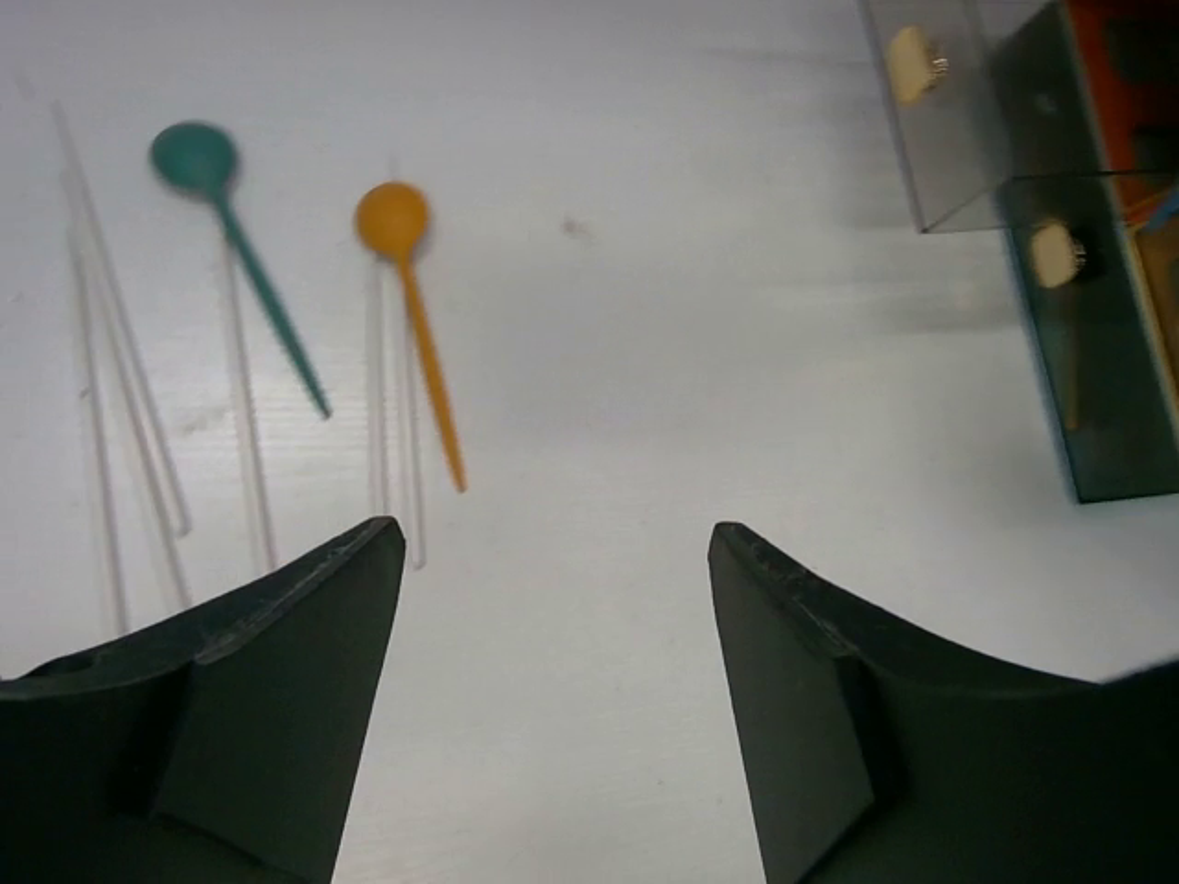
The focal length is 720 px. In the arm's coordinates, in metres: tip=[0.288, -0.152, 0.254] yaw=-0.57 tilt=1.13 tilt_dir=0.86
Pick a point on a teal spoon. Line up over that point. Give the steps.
Teal spoon: pixel (194, 159)
Where the gripper would land: (442, 587)
Offset right in the image ≈ -0.140 m
Offset up in the image ≈ 0.218 m
Image right, in the arm's axes = (cos(yaw), sin(yaw)) = (cos(-0.57), sin(-0.57)) = (0.842, -0.540)
Image up, in the arm's axes = (-sin(yaw), cos(yaw)) = (0.540, 0.842)
Move = offset right · image right + offset up · image up = -0.140 · (0.842, -0.540) + 0.218 · (0.540, 0.842) = (0.000, 0.259) m
Target = tip + move = (0.288, -0.152) + (0.000, 0.259) = (0.288, 0.107) m
Distance to move = √(0.000² + 0.259²) = 0.259 m
Lined up to begin with (within 0.02 m)? 0.259 ≥ 0.02, so no
